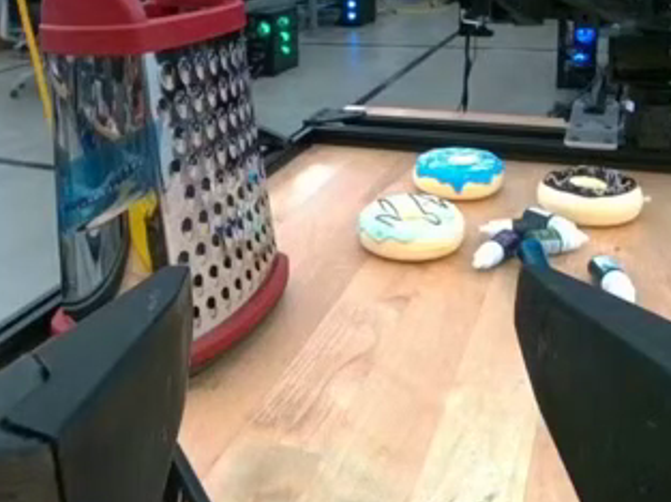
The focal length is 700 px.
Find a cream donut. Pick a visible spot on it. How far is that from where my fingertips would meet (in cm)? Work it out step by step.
Where the fingertips would meet: at (353, 290), depth ≈ 11.0 cm
Cream donut: at (408, 222), depth ≈ 53.7 cm
Ahead = object depth − fingertip depth = 53.7 − 11.0 = 42.7 cm
Right of the fingertips ≈ 8.2 cm
Down from the fingertips ≈ 2.2 cm
Straight-line distance = √(ahead² + right² + down²) = √(42.7² + 8.2² + 2.2²) = 43.5 cm
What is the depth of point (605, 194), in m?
0.569
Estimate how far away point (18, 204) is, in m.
3.009
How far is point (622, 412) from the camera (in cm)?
7.8
